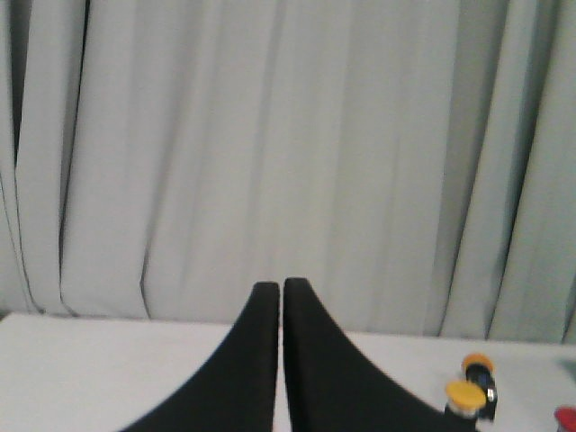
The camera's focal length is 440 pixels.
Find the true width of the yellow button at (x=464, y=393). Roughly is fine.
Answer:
approx. 4 centimetres
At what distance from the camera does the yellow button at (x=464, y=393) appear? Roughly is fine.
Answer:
approx. 43 centimetres
